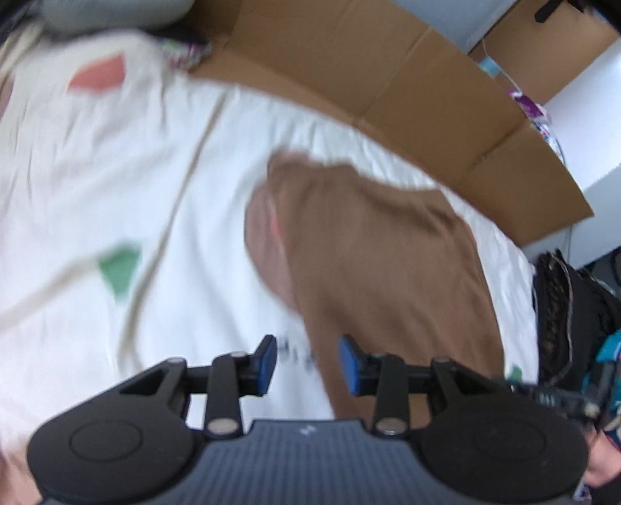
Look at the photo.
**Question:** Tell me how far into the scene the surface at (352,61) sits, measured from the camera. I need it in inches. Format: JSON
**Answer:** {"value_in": 13.7}

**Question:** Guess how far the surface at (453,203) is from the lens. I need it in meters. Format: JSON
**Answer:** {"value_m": 0.429}

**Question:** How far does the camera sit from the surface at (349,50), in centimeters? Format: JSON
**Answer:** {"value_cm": 33.4}

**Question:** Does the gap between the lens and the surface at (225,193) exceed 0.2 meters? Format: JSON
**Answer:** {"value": true}

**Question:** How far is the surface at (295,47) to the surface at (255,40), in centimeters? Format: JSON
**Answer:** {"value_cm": 7.5}

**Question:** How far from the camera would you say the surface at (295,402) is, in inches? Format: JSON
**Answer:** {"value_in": 7.8}

